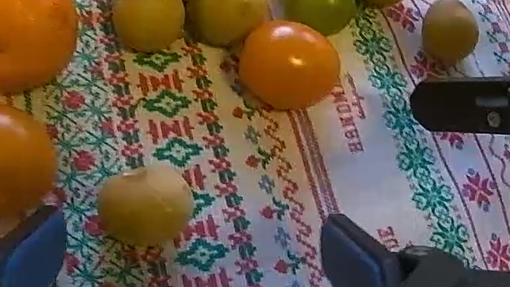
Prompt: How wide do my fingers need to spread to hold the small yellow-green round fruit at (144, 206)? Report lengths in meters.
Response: 0.028 meters

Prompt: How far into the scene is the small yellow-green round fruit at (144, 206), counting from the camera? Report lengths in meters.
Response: 0.157 meters

